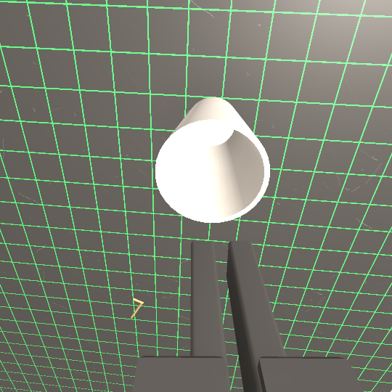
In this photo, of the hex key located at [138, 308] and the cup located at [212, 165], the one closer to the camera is the cup.
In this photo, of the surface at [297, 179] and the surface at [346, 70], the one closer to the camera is the surface at [346, 70].
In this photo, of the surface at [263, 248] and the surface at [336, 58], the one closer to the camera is the surface at [336, 58].
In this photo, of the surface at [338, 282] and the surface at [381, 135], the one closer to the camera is the surface at [381, 135].
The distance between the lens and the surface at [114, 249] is 0.339 metres.
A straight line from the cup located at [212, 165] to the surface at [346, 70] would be 0.131 metres long.
